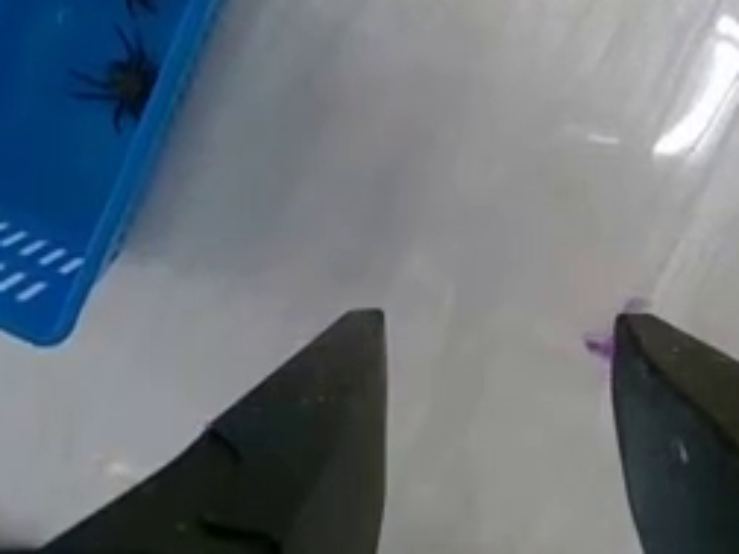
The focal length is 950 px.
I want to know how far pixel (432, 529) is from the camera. 32.8 centimetres.
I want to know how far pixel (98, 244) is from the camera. 26.6 centimetres.
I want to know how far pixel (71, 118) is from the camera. 31.5 centimetres.
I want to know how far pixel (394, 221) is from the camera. 31.2 centimetres.
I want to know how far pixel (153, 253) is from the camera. 32.4 centimetres.
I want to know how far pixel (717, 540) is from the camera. 7.9 centimetres.
